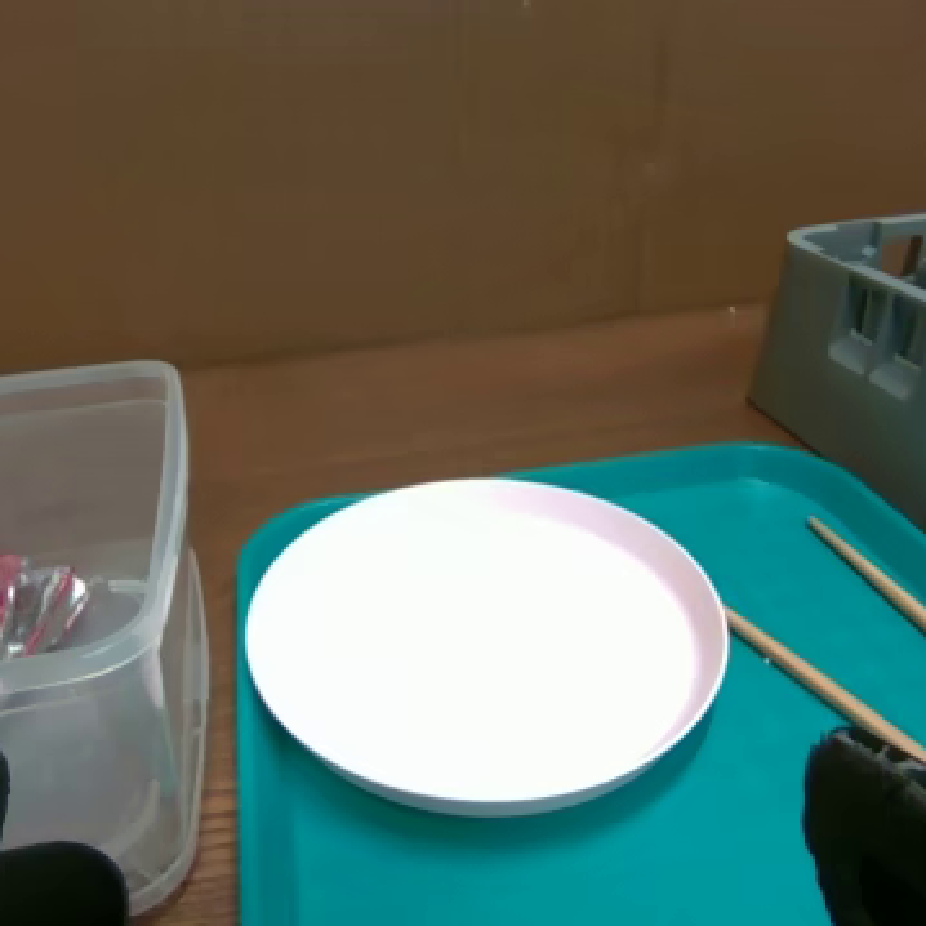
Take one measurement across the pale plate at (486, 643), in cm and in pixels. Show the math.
Actual size: about 18.0 cm
Opposite edges: (246, 647), (728, 647)
Apparent size = 728 - 246 = 482 px
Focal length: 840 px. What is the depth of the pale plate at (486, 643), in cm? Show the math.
Distance = focal length * actual size / apparent size = 840 * 18.0 / 482 = 31.4 cm
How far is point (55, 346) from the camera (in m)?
0.583
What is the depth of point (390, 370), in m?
0.586
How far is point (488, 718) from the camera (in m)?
0.305
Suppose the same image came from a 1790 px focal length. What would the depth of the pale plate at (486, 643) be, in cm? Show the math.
Distance = focal length * actual size / apparent size = 1790 * 18.0 / 482 = 66.8 cm
